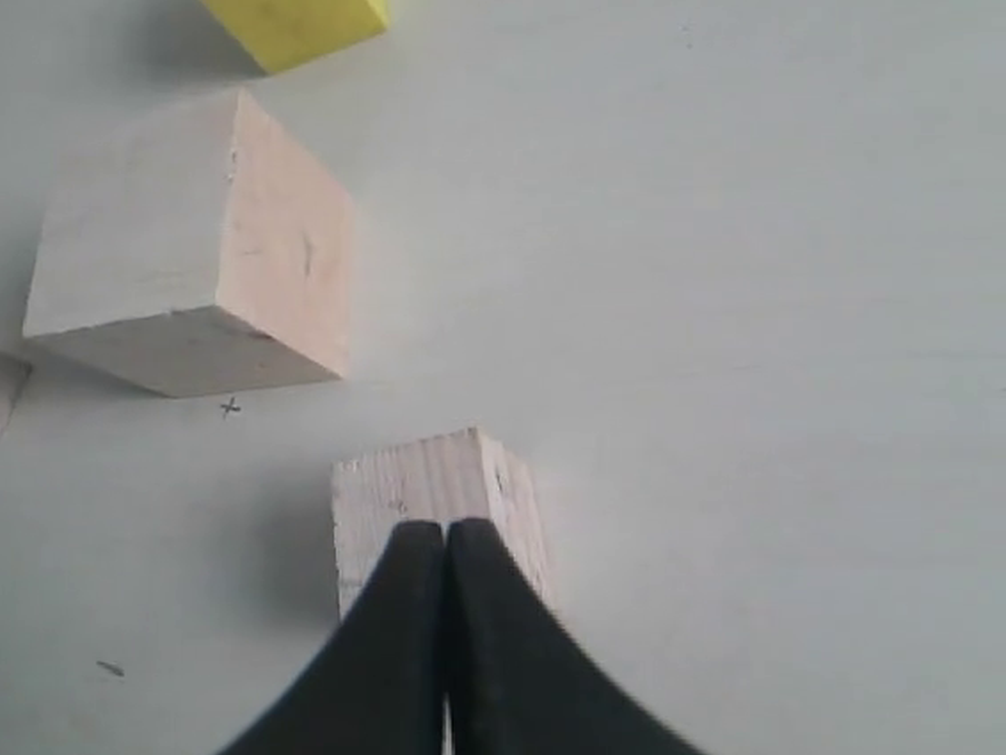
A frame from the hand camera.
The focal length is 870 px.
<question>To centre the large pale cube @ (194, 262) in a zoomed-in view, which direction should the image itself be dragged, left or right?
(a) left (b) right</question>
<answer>b</answer>
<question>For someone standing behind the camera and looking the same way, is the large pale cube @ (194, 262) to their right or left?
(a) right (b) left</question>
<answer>b</answer>
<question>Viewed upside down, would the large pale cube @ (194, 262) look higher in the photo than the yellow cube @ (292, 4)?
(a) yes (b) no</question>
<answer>a</answer>
